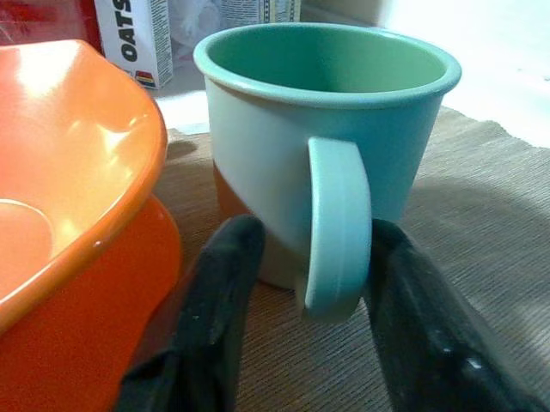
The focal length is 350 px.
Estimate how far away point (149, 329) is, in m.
0.063
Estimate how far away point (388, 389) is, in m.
0.076
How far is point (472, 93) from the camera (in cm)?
26.8
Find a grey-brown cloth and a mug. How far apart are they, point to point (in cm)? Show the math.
Grey-brown cloth: at (478, 212), depth ~ 17.2 cm
Mug: at (323, 109), depth ~ 8.5 cm
Offset across the image ~ 9.3 cm
Depth offset = 17.2 - 8.5 = 8.7 cm
Straight-line distance = sqrt(offset across the image**2 + depth offset**2) = sqrt(9.3**2 + 8.7**2) = 12.7 cm
